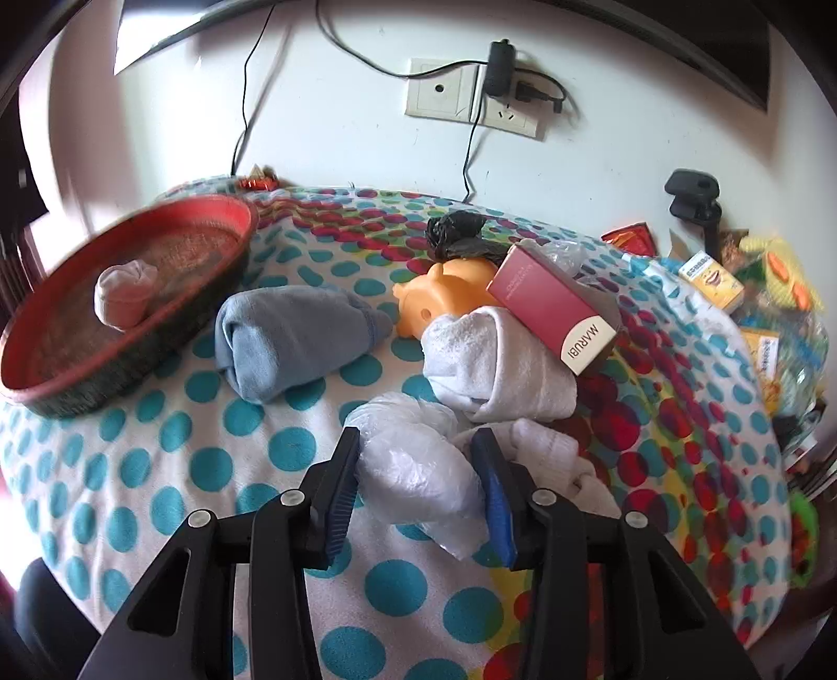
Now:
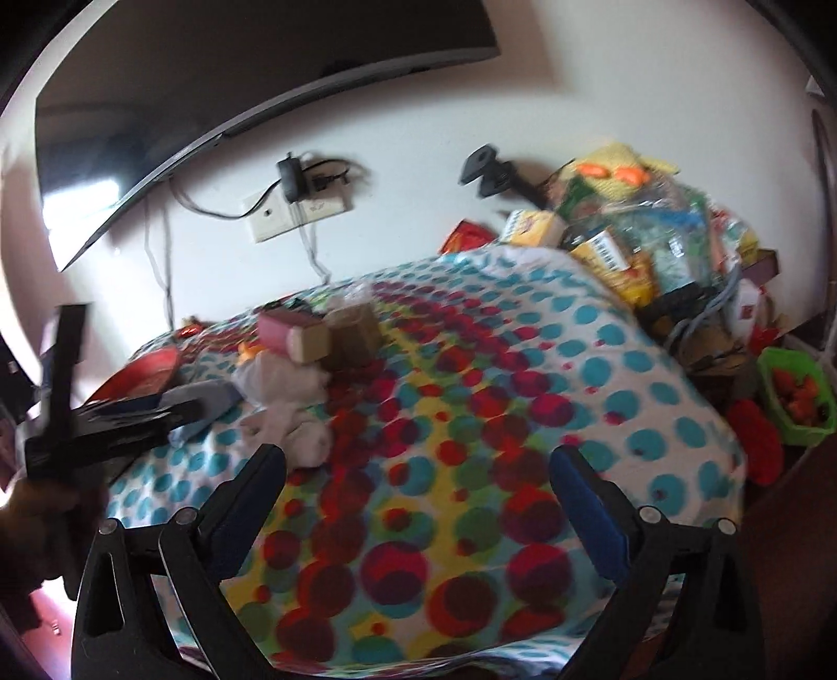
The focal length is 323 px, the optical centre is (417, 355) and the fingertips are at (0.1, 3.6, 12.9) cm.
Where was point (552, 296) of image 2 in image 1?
[731, 379]
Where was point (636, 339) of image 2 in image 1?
[780, 469]
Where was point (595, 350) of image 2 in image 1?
[762, 467]
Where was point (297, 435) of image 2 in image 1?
[594, 503]
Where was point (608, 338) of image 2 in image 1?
[769, 458]
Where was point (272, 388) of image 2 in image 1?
[517, 391]
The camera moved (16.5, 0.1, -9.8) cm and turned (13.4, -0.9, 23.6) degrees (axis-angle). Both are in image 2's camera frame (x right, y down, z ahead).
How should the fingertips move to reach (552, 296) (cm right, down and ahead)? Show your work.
Match in image 1: (731, 379)
Lens distortion: too large to triangulate
Depth by eye ~ 29.3 cm
Right of the camera ~ 13.2 cm
Down from the camera ~ -5.8 cm
Offset = (right, down, depth) - fingertips = (13.2, -5.8, 29.3) - (0.1, 3.6, 12.9) = (13.1, -9.4, 16.4) cm
Between the fingers? no
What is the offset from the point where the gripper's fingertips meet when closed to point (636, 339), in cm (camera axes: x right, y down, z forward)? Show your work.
Match in image 1: (780, 469)
Lens distortion: too large to triangulate
Depth by eye ~ 20.4 cm
Right of the camera ~ 16.6 cm
Down from the camera ~ -1.2 cm
Offset = (right, down, depth) - fingertips = (16.6, -1.2, 20.4) - (0.1, 3.6, 12.9) = (16.5, -4.8, 7.5) cm
Between the fingers? no
